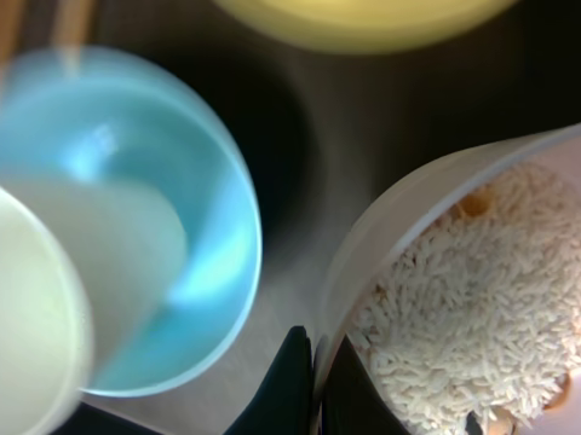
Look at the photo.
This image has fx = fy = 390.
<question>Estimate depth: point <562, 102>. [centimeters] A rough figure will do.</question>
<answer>16 centimeters</answer>
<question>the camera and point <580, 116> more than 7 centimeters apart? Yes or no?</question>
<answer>yes</answer>
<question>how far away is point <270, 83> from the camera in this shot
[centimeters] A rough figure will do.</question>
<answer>17 centimeters</answer>
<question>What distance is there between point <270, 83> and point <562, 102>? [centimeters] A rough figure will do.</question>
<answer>12 centimeters</answer>
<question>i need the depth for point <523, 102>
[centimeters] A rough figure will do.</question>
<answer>16 centimeters</answer>
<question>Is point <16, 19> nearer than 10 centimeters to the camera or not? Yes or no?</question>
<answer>no</answer>
